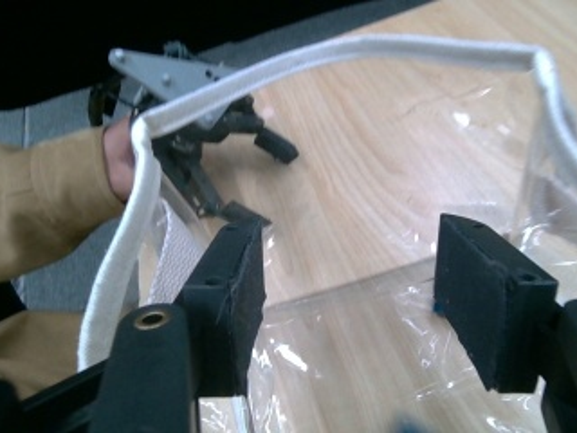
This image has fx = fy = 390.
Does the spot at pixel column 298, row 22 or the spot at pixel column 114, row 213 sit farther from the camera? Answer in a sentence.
It's the spot at pixel column 298, row 22.
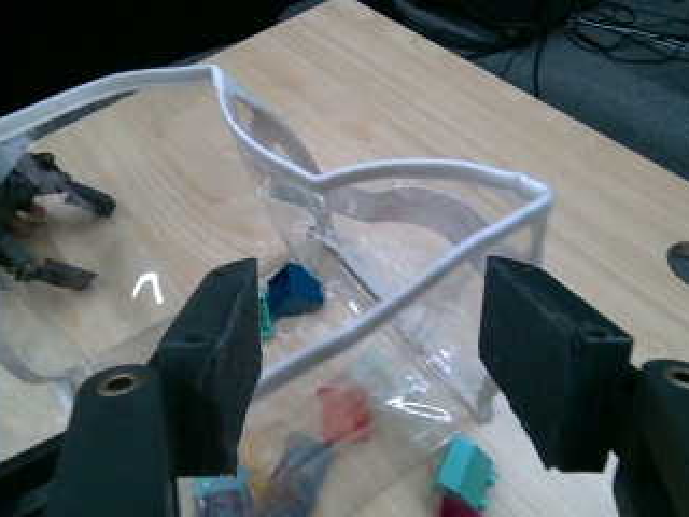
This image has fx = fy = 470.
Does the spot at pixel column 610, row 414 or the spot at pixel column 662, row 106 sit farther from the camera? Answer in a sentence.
It's the spot at pixel column 662, row 106.
